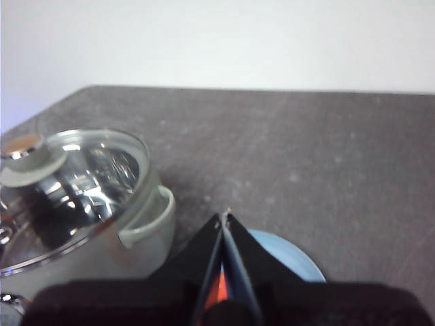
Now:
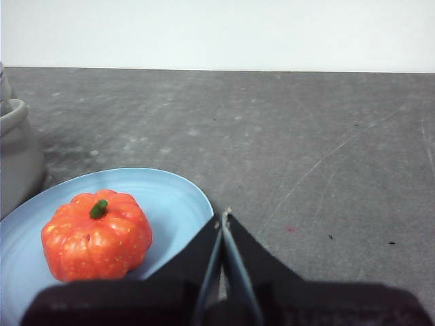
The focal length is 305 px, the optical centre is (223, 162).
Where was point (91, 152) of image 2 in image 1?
[204, 197]
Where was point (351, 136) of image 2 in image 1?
out of view
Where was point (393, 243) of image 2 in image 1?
out of view
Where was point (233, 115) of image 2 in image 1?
[333, 155]
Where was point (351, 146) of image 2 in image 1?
out of view
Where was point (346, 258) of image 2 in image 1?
out of view
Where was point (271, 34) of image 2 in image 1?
[372, 56]
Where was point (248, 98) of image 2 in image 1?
[346, 132]
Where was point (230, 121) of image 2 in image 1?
[330, 165]
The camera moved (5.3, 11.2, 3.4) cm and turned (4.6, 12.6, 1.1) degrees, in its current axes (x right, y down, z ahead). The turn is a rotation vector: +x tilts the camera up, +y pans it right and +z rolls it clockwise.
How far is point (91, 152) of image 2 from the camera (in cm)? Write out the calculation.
Match in image 1: (204, 197)
Lens distortion: small
Corrected for the turn = (204, 197) rotated by (-4.6, -12.6, -1.1) degrees = (135, 225)
Parallax in y = 225 - 152 = 73 px
Pixels from centre = 225 - 162 = 63 px
Depth = (focal length × move down - pixels from centre × move ahead) / parallax = (305 × 11.2 - 63 × 3.4) / 73 = (3416 - 214.2) / 73 = 3201.8 / 73 = 43.9 cm
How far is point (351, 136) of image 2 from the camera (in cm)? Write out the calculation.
Match in image 1: out of view, so can't triangulate
Depth by eye ≈ 44.5 cm
